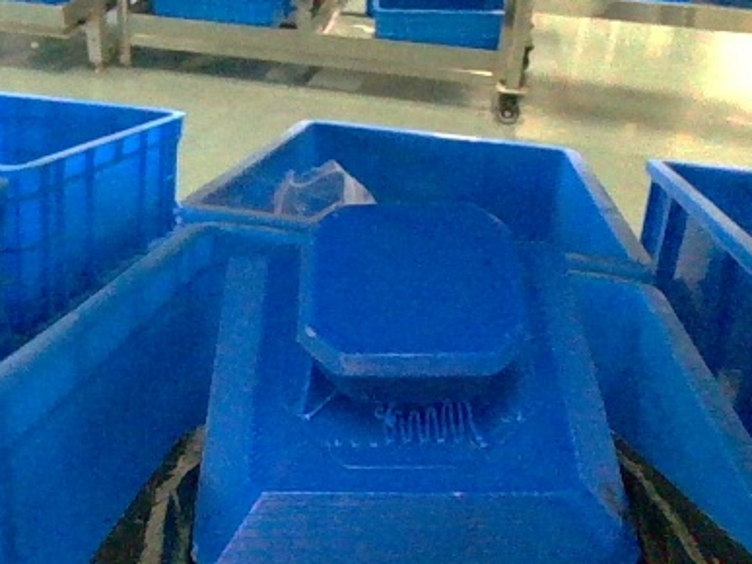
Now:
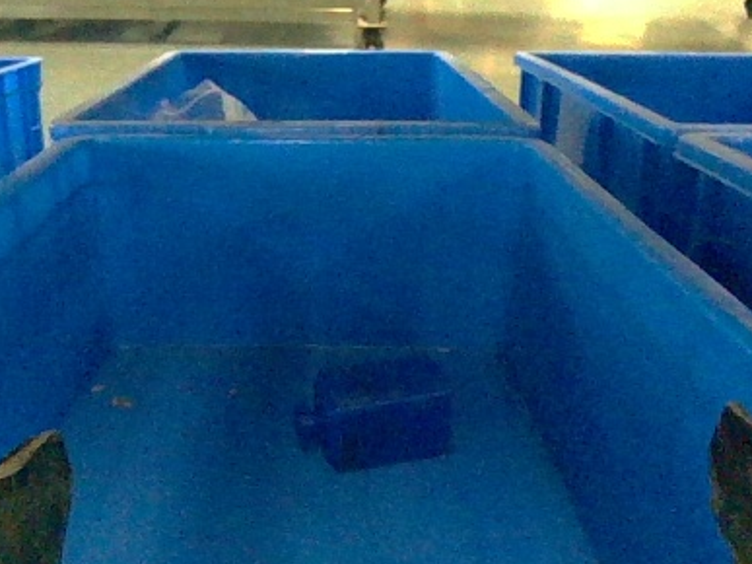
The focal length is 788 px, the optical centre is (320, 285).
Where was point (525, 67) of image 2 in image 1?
[656, 177]
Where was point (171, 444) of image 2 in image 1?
hidden
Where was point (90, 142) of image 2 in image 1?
[214, 230]
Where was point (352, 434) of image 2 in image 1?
out of view
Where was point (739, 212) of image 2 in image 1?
out of view
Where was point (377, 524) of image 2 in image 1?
out of view
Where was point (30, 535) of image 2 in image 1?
on the gripper
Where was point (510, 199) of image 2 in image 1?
[612, 340]
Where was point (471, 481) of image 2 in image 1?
out of view
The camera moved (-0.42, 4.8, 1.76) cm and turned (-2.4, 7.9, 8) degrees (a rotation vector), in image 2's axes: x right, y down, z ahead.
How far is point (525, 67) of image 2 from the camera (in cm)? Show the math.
Same point in image 1: (656, 177)
Lens distortion: small
Without the rotation = (656, 177) rotated by (2.4, -7.9, -8) degrees = (517, 112)
Shift in y = 112 − 67 = 45 px
Pixels from centre = 112 − 285 = -173 px
Depth = (focal length × move down − pixels from centre × move ahead) ÷ shift = (788 × 4.8 − (-173) × 1.76) ÷ 45 = (3782.4 − (-304.48)) ÷ 45 = 4086.88 ÷ 45 = 90.8 cm
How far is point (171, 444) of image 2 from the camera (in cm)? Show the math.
Same point in image 1: hidden, so can't triangulate
Estimated depth ≈ 46.2 cm
